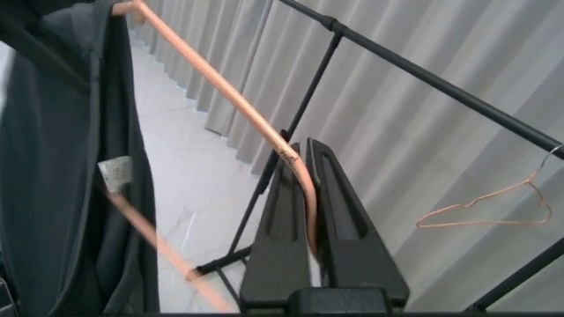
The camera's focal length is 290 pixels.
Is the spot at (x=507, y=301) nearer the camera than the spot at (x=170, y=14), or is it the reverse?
The spot at (x=507, y=301).

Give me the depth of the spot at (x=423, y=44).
Around 116.3 cm.

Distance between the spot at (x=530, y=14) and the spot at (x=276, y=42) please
Around 118.4 cm.

